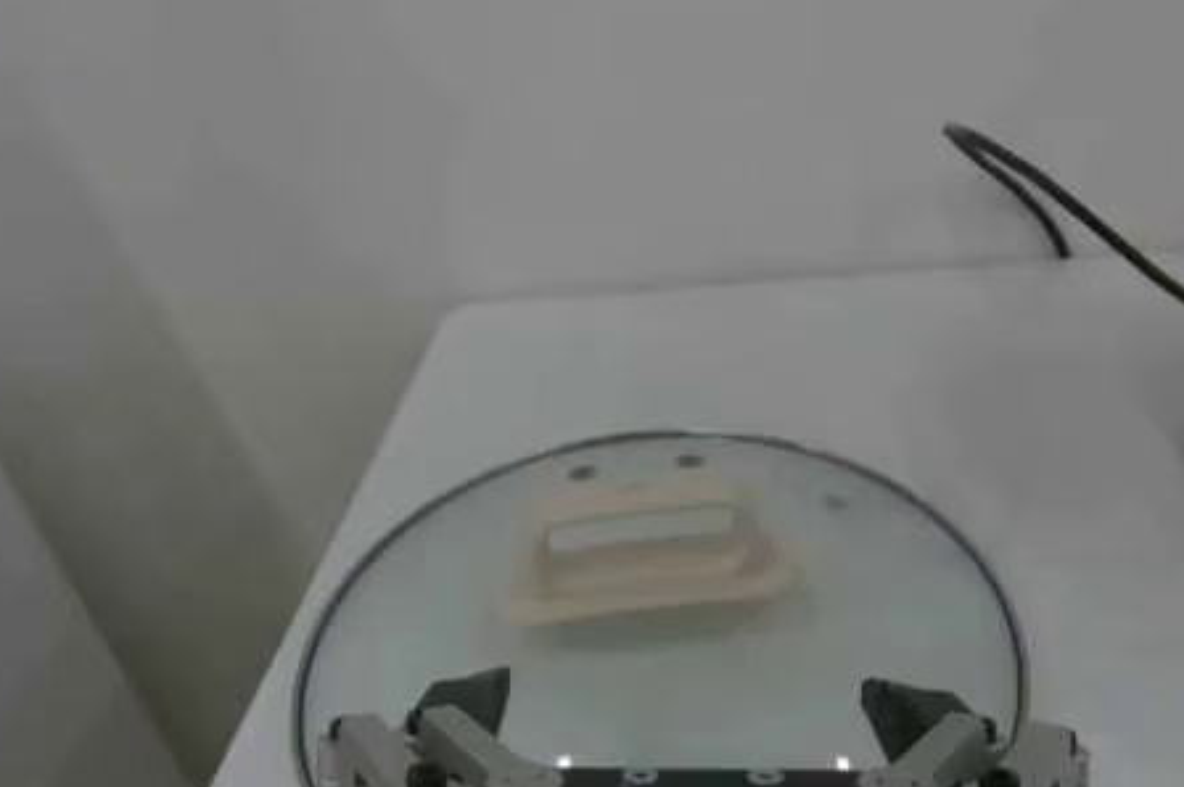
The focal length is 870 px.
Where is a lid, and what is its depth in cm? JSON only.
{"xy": [693, 577], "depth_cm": 32.7}
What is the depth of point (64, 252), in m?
0.64
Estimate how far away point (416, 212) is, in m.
0.62
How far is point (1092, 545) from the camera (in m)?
0.38
